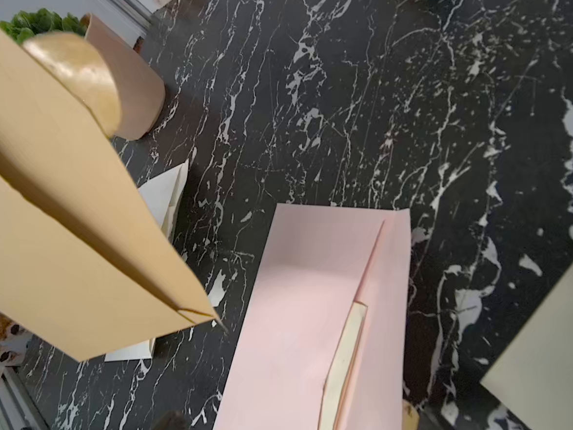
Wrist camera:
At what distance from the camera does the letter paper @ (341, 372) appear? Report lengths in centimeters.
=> Approx. 19.8 centimeters.
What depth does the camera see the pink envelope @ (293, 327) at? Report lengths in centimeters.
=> Approx. 23.4 centimeters.
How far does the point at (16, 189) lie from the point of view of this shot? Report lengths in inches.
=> Approx. 5.4 inches.
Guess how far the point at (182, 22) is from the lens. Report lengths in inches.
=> Approx. 23.3 inches.
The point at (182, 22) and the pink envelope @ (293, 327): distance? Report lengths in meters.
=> Approx. 0.554 meters.
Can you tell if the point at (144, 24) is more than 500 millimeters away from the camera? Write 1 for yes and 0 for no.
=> 1
